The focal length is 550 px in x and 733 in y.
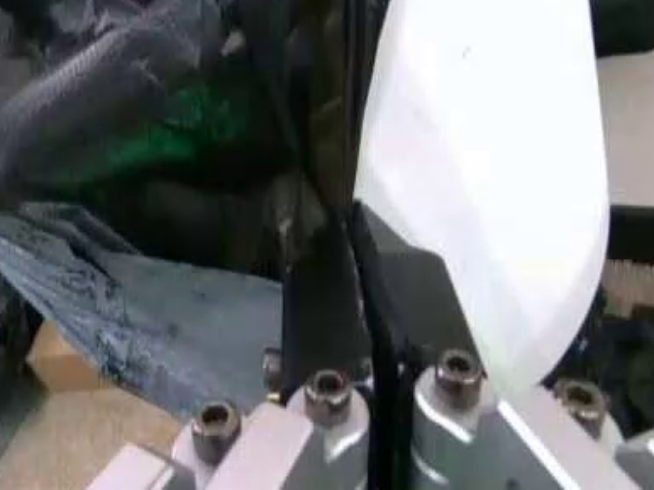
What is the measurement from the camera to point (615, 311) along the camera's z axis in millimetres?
560

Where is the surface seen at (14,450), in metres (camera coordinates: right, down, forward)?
(-0.405, 0.199, 0.690)

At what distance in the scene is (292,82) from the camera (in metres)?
0.13

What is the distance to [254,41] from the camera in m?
0.12

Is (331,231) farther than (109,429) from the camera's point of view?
No

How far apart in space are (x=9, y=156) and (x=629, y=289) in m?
0.58

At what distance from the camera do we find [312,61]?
0.410 ft

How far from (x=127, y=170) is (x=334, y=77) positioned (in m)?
0.05

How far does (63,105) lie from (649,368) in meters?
0.53

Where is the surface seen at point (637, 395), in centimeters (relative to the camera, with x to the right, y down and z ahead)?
(27.2, 9.9, 50.1)

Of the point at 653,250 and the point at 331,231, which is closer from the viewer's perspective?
the point at 331,231

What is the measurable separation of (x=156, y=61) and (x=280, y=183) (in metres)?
0.04

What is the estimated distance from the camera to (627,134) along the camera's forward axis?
520 millimetres

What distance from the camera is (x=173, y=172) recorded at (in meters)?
0.14

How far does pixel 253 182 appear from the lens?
0.14 m

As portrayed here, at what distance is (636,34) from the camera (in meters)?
0.40
